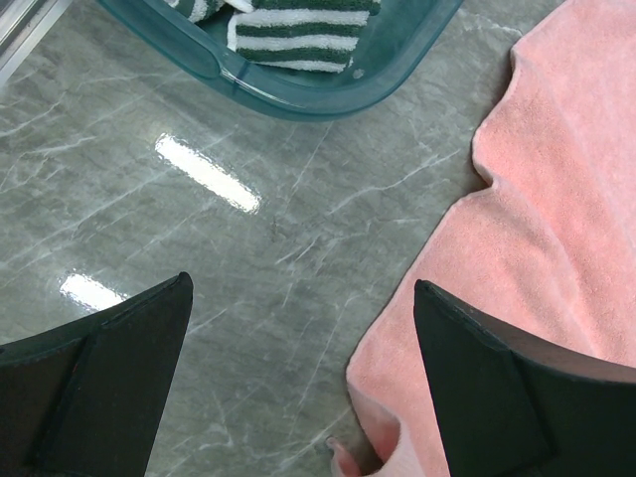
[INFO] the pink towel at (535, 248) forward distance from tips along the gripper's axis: 14.5 centimetres
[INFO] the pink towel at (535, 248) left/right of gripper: right
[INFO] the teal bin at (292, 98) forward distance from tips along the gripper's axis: 11.2 centimetres
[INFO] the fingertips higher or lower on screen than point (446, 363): higher
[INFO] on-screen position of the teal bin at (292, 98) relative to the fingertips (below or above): above
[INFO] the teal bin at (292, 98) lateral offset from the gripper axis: 0.9 centimetres to the left
